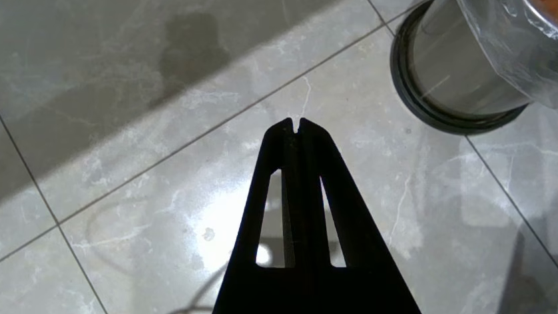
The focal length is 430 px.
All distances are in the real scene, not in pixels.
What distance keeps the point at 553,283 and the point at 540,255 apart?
4.3cm

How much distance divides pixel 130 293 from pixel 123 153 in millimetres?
211

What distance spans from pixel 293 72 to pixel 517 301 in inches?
18.92

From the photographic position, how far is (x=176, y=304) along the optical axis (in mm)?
632

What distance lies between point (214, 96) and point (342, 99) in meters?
0.203

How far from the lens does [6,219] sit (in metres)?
0.641

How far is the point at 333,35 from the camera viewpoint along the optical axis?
71.4 centimetres

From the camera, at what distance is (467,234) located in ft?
2.192

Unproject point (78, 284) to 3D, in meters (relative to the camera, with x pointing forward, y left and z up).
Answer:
(0.630, 0.297, -0.189)

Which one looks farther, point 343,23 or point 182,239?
point 343,23

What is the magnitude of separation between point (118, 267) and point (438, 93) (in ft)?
1.755

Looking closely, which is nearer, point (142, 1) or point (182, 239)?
point (182, 239)

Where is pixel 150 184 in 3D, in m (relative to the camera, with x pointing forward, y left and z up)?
(0.659, 0.197, -0.042)

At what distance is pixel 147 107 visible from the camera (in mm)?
679

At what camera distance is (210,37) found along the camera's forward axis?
705 millimetres

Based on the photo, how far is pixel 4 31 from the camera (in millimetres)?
688

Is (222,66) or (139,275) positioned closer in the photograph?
(139,275)

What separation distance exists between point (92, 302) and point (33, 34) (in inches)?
17.24

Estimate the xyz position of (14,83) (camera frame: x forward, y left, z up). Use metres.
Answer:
(0.674, 0.423, 0.118)

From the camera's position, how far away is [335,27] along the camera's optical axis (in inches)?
28.21

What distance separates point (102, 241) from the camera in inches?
25.23
